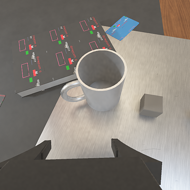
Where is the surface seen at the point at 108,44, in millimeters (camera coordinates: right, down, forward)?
(31, -120, 292)

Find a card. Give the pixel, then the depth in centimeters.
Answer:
[122, 28], 34.2 centimeters

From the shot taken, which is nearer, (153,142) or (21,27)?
(153,142)

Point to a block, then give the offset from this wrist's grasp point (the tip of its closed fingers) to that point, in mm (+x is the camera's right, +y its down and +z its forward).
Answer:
(151, 105), offset (114, -40, 64)

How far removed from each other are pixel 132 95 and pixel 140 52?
120mm

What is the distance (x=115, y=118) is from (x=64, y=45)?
0.209 m

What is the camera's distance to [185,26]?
127.7 centimetres

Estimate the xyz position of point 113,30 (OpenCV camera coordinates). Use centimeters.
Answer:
(5.1, -17.8, 34.1)

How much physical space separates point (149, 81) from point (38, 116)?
0.248 meters

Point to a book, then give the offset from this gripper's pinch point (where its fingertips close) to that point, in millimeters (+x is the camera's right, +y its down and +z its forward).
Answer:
[55,55], offset (-78, -152, 142)

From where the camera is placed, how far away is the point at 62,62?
0.921 feet

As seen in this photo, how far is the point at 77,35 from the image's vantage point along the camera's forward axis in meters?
0.312

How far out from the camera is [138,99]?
25.3 centimetres

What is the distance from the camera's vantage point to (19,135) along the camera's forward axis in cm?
24.3

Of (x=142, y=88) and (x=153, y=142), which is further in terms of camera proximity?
(x=142, y=88)

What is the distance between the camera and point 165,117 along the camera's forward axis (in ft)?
0.767

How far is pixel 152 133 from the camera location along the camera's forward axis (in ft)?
0.735

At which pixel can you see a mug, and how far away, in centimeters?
[98,76], 26.2 centimeters

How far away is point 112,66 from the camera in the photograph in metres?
0.220

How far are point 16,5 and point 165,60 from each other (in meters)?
0.514

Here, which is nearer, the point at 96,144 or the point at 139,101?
the point at 96,144
